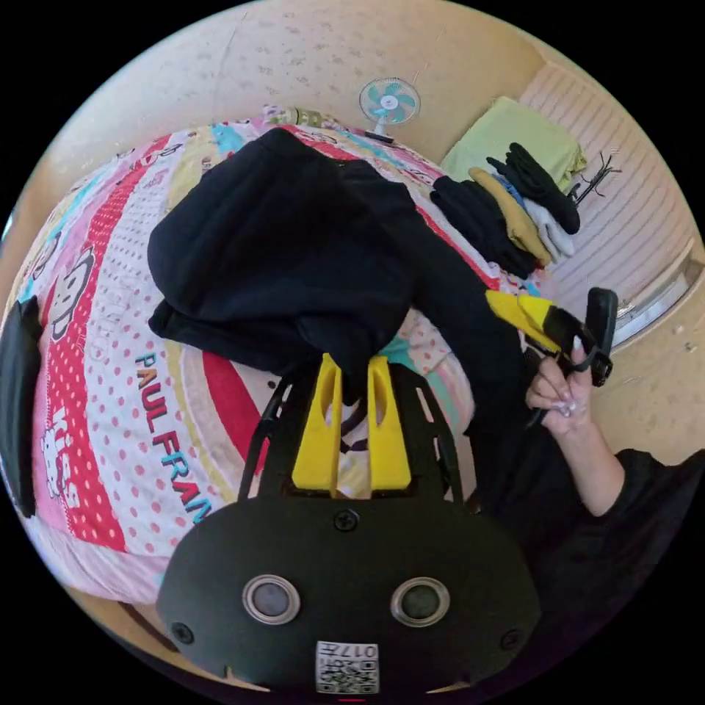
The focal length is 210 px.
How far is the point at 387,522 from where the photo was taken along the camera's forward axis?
0.150ft

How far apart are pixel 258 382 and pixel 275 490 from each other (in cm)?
11.9

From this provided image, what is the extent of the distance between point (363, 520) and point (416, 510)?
15 millimetres

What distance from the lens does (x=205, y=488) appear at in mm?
115

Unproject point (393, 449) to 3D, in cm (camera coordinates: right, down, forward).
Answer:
(1.4, 3.3, 7.2)

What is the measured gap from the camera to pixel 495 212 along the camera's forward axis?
370mm

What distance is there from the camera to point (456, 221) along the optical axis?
42.6 cm

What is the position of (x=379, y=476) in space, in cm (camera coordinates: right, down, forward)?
(0.8, 3.9, 6.4)

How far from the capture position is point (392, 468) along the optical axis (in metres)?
0.066

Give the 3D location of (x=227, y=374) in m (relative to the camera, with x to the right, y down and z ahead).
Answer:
(-0.109, 0.011, 0.155)

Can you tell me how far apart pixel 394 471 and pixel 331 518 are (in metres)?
0.027

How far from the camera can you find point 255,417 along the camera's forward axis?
14.9 cm

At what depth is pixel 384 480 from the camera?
0.204 ft

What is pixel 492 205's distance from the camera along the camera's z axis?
374mm

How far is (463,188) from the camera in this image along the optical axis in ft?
1.378
